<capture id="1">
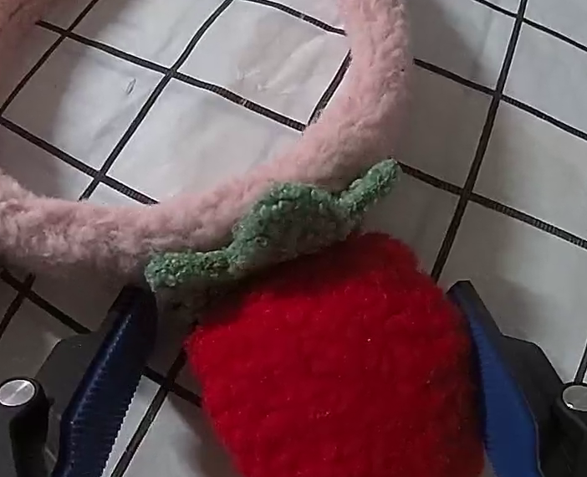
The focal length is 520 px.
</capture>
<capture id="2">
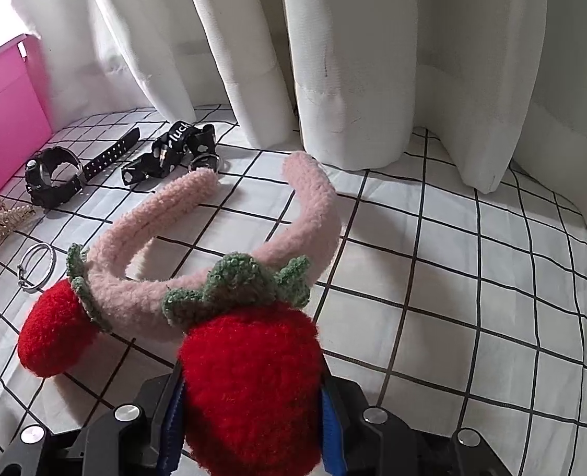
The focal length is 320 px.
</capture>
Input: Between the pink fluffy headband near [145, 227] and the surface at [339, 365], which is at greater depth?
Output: The pink fluffy headband near [145, 227]
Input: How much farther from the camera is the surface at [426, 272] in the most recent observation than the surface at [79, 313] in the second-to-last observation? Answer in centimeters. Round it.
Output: 6 centimetres
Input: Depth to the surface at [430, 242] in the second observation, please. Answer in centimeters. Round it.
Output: 20 centimetres
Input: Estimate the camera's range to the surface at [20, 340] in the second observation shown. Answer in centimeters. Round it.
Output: 12 centimetres
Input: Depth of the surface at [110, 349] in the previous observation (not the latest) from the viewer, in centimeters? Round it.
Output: 9 centimetres
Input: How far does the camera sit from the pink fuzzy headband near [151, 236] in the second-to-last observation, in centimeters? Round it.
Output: 10 centimetres
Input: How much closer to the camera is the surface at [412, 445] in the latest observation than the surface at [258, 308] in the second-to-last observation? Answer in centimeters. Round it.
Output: 3 centimetres
